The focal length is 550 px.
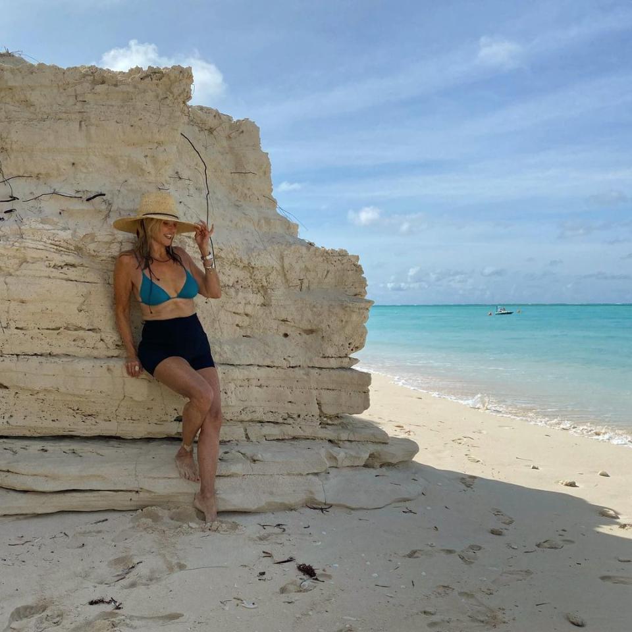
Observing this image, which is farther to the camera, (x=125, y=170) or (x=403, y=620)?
(x=125, y=170)

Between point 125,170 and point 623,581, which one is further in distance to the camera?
point 125,170

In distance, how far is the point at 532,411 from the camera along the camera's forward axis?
30.8 ft

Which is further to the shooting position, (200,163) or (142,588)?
(200,163)

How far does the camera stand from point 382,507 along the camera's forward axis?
13.6 ft

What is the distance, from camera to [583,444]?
23.0 ft

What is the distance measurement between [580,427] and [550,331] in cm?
2708

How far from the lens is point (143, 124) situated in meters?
4.30

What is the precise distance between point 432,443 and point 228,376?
131 inches

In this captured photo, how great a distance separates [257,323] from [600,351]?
776 inches

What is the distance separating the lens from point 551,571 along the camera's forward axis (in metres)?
3.34

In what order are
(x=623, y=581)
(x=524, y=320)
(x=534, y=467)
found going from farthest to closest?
(x=524, y=320)
(x=534, y=467)
(x=623, y=581)

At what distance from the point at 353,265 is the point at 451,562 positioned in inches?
98.6

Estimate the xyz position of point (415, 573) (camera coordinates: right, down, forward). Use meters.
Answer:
(0.58, 1.51, 3.21)

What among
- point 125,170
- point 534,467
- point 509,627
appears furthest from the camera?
point 534,467

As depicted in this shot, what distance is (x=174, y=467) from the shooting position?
12.5ft

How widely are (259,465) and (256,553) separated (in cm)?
82

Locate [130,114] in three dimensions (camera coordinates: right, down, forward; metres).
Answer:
(-1.47, -1.60, 4.32)

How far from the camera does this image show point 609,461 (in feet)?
20.7

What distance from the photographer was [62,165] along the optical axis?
4.27 m

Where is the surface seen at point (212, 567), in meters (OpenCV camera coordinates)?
(-0.58, 1.41, 3.06)

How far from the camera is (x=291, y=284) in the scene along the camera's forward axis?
185 inches

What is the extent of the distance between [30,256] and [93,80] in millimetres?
1561
